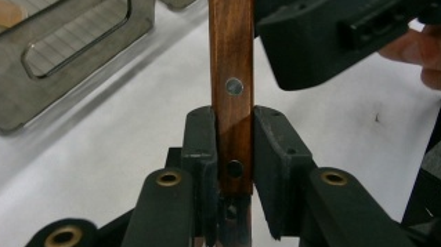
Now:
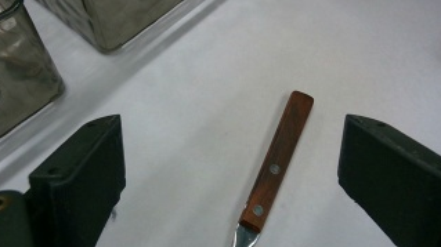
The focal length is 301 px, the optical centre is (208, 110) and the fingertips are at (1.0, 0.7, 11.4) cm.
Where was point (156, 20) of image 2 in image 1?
[67, 92]
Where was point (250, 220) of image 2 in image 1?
out of view
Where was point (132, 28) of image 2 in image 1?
[31, 108]
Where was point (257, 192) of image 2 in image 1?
out of view
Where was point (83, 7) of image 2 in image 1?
out of view
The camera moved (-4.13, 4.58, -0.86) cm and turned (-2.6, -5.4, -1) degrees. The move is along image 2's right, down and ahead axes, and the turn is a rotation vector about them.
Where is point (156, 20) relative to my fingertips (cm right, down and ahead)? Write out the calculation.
Same point in image 1: (67, 92)
Lens distortion: small
Corrected for the turn = (67, 92) rotated by (2.6, 5.4, 1) degrees = (100, 77)
Shift in y = 77 - 20 = 57 px
Pixels from centre = 77 - 110 = -33 px
Depth = (focal length × move down - pixels from centre × move ahead) / shift = (301 × 4.58 - (-33) × (-0.86)) / 57 = (1378.58 - 28.38) / 57 = 1350.2 / 57 = 23.7 cm
Right of the camera = (x - centre x) × depth / focal length = (156 - 208) × 23.7 / 301 = -4.1 cm
Down from the camera = (y - centre y) × depth / focal length = (20 - 110) × 23.7 / 301 = -7.1 cm
From the fingertips = (right, down, depth) - fingertips = (-4.1, -7.1, 23.7) - (1.0, 0.7, 11.4) = (-5.1, -7.8, 12.3) cm
Is that point where the fingertips would close? no
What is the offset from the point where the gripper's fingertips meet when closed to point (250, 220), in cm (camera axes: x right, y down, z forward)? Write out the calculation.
Same point in image 1: out of view, so can't triangulate
Depth by eye ≈ 16.5 cm
Right of the camera = (x - centre x) × depth / focal length = (250 - 208) × 16.5 / 301 = 2.3 cm
Down from the camera = (y - centre y) × depth / focal length = (220 - 110) × 16.5 / 301 = 6.0 cm
From the fingertips = (right, down, depth) - fingertips = (2.3, 6.0, 16.5) - (1.0, 0.7, 11.4) = (1.3, 5.3, 5.1) cm
Is that point where the fingertips would close? no
